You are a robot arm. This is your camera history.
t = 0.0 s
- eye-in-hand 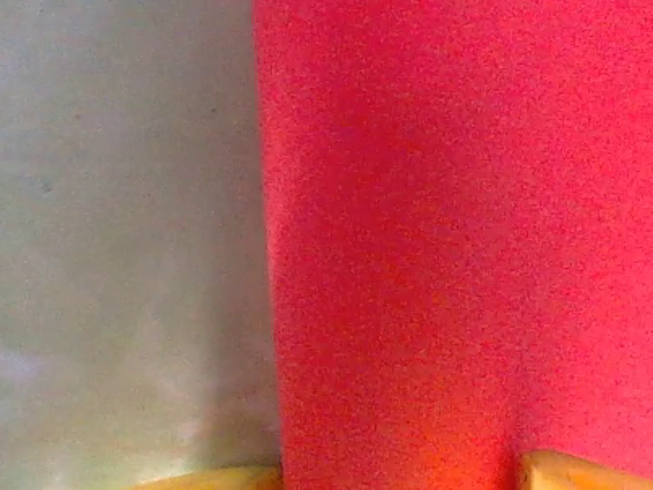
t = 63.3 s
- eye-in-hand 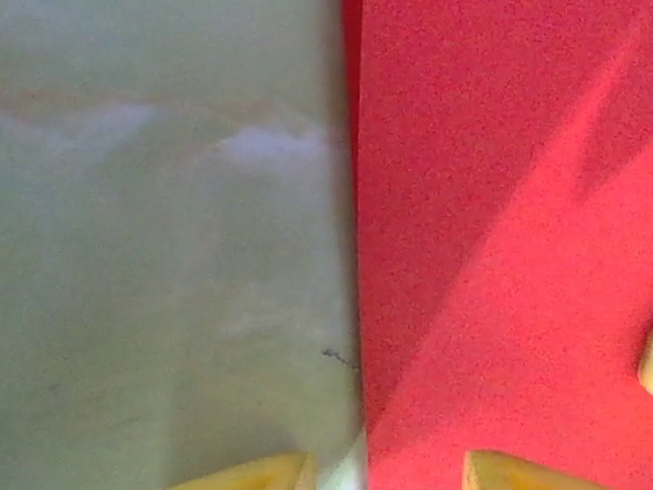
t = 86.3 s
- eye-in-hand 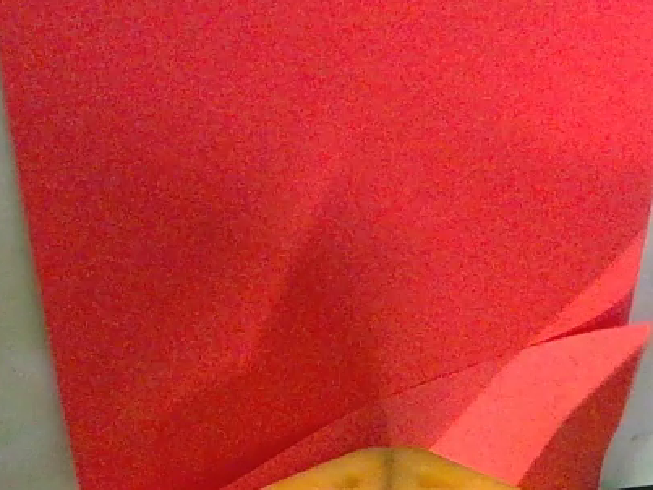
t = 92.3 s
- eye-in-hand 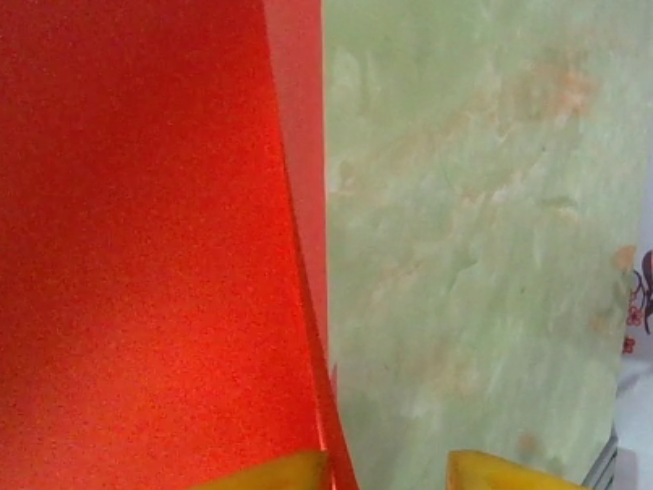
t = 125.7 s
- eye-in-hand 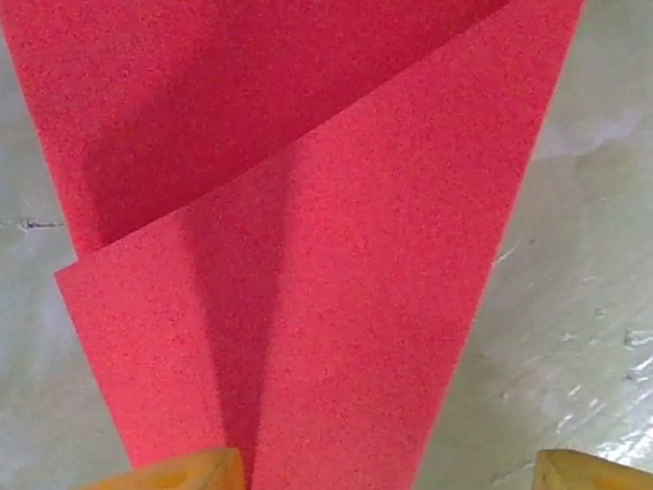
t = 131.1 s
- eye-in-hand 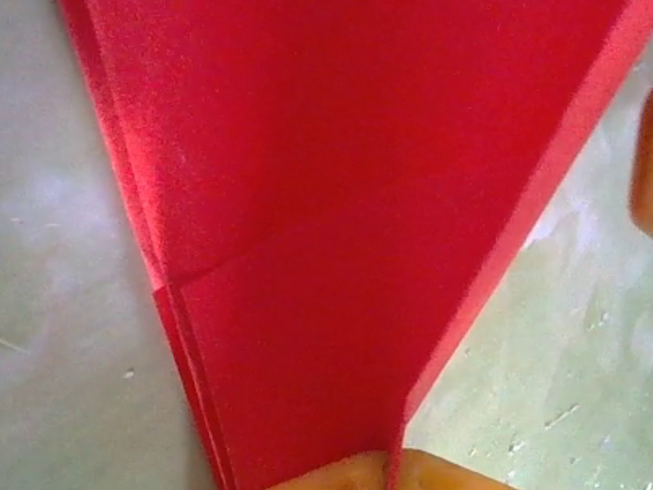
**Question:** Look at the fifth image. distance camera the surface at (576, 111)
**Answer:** 4.9in

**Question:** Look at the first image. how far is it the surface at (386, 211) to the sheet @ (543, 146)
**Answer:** 0.9in

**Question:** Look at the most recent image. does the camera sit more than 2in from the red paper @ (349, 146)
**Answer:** yes

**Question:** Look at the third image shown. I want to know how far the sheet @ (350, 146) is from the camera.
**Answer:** 2.9in

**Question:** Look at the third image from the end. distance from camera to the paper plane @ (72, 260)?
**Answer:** 4.2in

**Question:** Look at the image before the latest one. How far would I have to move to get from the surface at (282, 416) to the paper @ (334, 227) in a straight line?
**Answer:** 1.4in

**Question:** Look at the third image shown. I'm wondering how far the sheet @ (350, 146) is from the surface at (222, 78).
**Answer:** 0.7in

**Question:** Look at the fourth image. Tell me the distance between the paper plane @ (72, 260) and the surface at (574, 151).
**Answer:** 12.6in

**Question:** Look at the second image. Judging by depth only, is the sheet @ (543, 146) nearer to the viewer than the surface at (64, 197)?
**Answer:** no

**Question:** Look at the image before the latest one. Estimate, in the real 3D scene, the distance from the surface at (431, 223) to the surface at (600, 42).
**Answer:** 2.1in

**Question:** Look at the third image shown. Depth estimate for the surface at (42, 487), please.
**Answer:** 2.6in

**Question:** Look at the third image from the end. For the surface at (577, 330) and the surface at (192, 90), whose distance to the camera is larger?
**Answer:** the surface at (577, 330)

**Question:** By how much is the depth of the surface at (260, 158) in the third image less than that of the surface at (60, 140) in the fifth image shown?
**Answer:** 2.4in

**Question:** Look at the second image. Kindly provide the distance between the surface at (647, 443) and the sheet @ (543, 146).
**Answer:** 3.4in

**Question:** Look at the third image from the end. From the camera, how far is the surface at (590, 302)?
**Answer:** 18.0in

